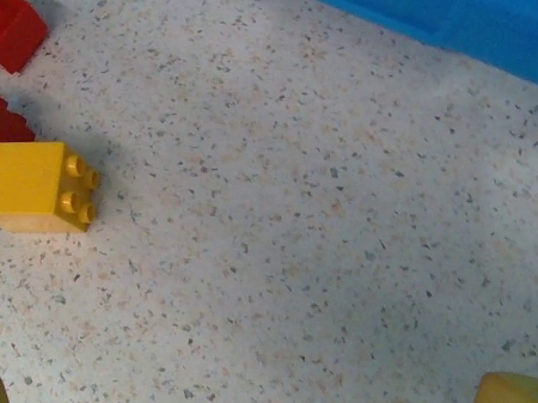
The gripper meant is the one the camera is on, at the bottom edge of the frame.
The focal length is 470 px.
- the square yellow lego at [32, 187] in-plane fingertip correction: left 8.3 centimetres, up 0.2 centimetres
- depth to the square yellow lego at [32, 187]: 19.0 centimetres
